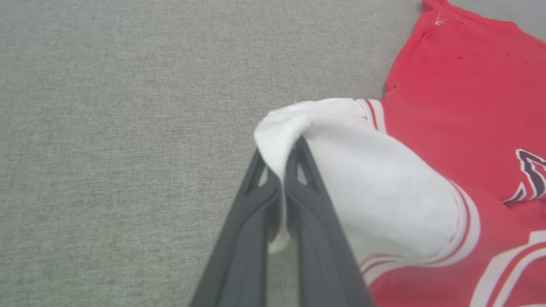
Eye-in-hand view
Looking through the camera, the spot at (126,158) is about 20.7 cm away.
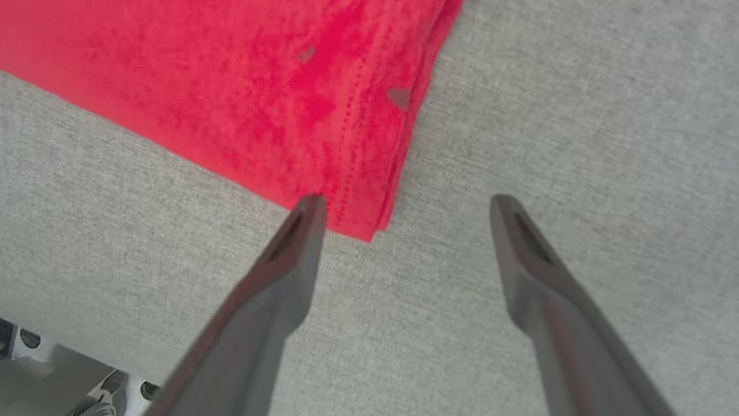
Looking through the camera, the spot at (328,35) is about 13.1 cm away.
